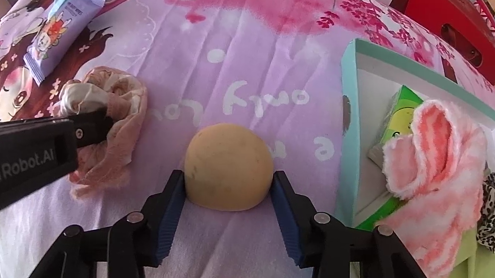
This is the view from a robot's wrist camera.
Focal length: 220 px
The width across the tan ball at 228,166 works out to 4.7 cm.
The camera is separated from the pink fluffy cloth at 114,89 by 13.3 cm.
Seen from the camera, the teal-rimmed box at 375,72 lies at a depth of 15.6 cm.
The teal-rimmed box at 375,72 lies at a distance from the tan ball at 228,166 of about 14.9 cm.
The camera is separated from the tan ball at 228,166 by 11.0 cm.
